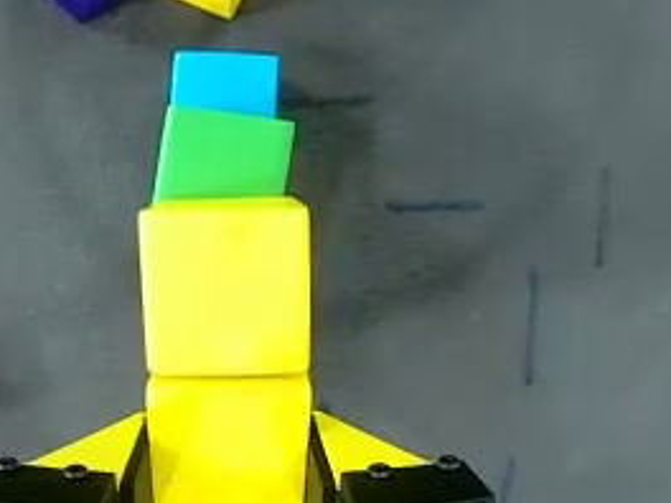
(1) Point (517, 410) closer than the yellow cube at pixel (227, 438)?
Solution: no
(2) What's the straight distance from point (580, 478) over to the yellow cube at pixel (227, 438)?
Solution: approximately 0.20 m
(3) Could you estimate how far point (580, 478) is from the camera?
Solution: approximately 0.22 m
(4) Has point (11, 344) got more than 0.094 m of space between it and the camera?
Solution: yes
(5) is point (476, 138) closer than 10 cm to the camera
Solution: no
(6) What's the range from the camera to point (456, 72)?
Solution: approximately 0.18 m
